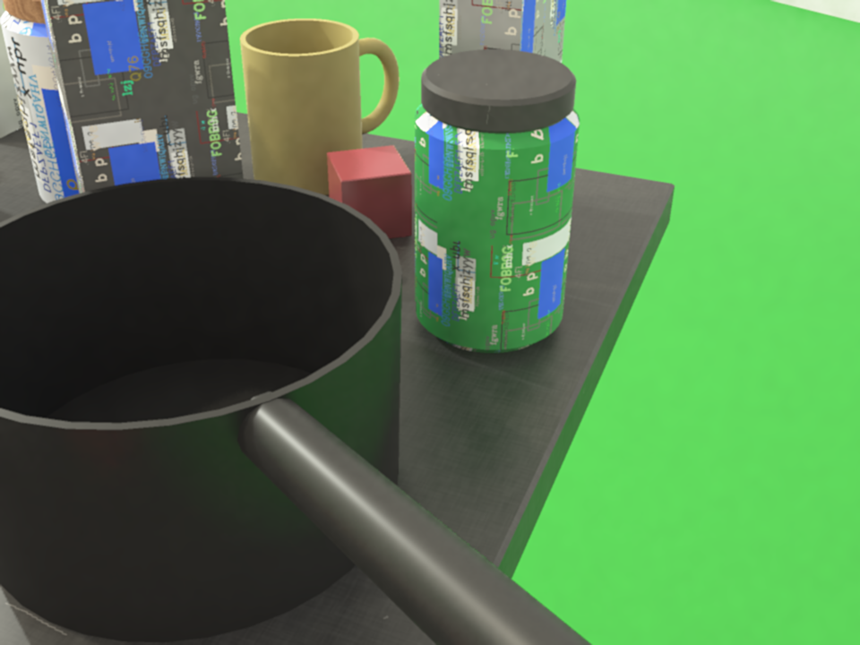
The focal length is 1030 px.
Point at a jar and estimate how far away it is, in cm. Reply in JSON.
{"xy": [494, 197], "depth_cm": 44.4}
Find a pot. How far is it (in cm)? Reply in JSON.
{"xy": [192, 487], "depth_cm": 31.4}
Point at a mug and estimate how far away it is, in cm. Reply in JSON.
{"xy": [308, 97], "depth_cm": 60.2}
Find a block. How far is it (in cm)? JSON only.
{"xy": [374, 186], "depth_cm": 57.0}
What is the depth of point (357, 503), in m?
0.257
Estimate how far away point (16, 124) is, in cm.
72.0
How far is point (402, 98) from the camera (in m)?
2.964
